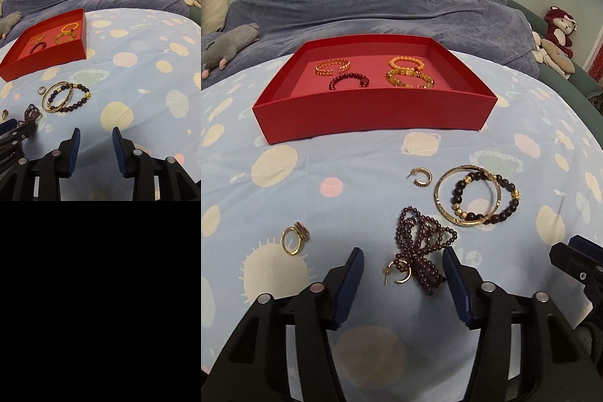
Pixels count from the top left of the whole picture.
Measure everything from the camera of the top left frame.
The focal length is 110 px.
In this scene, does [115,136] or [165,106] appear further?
[165,106]

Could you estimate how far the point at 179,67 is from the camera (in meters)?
0.18

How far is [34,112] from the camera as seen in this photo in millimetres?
174

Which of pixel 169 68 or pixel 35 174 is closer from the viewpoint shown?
pixel 35 174

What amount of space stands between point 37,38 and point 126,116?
0.40 m

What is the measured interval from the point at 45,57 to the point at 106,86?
0.447 ft

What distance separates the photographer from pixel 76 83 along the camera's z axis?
19.3 cm

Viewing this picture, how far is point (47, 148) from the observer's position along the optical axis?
0.478ft

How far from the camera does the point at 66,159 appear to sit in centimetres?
7.3

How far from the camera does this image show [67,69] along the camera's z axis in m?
0.21

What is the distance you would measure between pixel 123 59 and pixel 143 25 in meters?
0.18

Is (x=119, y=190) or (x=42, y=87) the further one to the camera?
(x=42, y=87)

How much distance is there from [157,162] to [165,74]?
0.16 meters

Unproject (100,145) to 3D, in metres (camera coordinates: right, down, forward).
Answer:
(0.001, 0.058, 0.140)

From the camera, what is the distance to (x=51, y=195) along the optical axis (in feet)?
0.13

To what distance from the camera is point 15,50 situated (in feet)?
0.87

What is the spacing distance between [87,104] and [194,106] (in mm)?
178

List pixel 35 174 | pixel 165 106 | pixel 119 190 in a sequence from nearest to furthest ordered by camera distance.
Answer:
pixel 35 174 → pixel 119 190 → pixel 165 106

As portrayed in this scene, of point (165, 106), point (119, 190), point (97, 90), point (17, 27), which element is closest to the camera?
point (119, 190)

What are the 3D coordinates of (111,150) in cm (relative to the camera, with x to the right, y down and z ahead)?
(1.4, 6.3, 13.5)

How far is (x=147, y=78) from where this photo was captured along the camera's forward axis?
0.18 meters

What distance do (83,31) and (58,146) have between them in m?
0.23

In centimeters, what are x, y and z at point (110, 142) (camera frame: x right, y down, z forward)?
(1.4, 5.4, 14.0)
